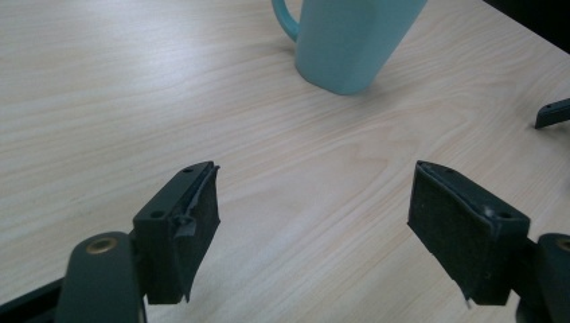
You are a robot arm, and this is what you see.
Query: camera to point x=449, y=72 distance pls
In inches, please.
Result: about 12.3 in
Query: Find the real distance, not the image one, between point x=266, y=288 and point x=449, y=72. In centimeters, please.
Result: about 29.9 cm
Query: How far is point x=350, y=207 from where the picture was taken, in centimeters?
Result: about 18.1 cm
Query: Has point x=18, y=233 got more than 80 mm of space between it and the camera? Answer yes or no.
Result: yes
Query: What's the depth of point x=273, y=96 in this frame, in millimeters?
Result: about 225 mm
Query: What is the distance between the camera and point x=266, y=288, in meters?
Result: about 0.143 m
